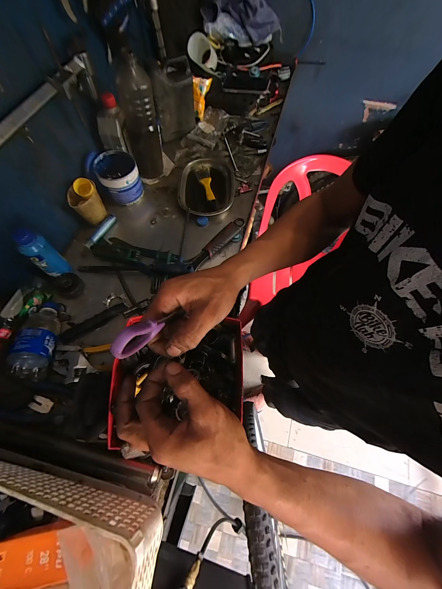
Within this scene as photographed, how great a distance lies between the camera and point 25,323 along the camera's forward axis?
454 millimetres

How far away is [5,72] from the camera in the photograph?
1.194ft

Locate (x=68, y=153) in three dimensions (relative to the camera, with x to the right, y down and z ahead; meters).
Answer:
(-0.348, -0.322, 0.528)

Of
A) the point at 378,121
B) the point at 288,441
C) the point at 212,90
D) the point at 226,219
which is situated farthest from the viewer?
the point at 288,441

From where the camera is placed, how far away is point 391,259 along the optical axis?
0.20 meters

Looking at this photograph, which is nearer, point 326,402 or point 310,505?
point 310,505

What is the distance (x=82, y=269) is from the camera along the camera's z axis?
0.56 meters

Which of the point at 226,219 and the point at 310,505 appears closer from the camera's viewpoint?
the point at 310,505

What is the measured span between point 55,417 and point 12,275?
0.29 meters

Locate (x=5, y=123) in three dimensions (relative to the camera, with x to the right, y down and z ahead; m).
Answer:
(-0.340, -0.270, 0.365)

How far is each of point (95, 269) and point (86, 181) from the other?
204mm

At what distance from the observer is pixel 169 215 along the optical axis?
25.72 inches

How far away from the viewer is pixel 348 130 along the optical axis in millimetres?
1095

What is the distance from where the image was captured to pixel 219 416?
0.21 meters

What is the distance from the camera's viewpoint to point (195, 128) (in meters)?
0.77

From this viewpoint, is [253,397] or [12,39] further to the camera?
[253,397]

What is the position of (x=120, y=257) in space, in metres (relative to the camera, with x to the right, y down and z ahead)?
(-0.245, -0.089, 0.564)

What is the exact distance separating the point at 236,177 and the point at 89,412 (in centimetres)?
69.0

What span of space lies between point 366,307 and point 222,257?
408 millimetres

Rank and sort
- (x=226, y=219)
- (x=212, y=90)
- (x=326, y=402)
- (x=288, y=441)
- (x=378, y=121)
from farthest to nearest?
(x=288, y=441), (x=378, y=121), (x=212, y=90), (x=226, y=219), (x=326, y=402)

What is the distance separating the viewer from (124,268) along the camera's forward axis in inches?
22.27

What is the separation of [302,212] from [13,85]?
0.51 m

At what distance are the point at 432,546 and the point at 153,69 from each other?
1.00m
